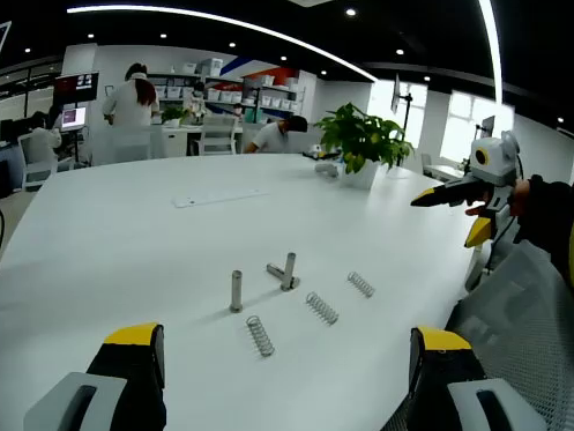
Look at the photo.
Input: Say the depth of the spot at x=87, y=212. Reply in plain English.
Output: The spot at x=87, y=212 sits 0.450 metres from the camera.
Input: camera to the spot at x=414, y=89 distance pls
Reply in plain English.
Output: The distance between the lens and the spot at x=414, y=89 is 4.760 metres.
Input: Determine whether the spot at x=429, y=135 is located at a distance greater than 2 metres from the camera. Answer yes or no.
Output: Yes
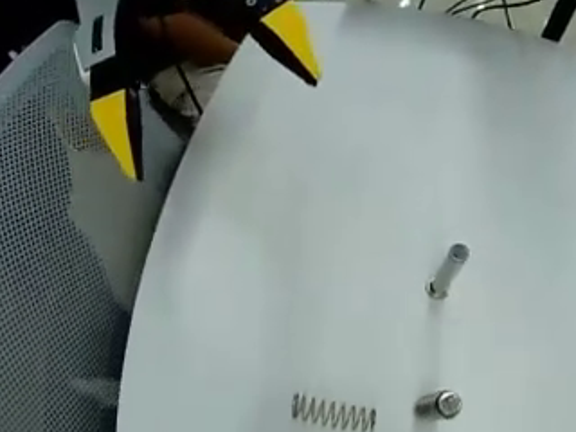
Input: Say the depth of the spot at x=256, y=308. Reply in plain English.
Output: The spot at x=256, y=308 sits 0.257 metres from the camera.
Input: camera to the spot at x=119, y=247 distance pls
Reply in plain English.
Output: The distance between the lens and the spot at x=119, y=247 is 0.304 metres.
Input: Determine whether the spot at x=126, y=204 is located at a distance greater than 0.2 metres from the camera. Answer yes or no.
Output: Yes
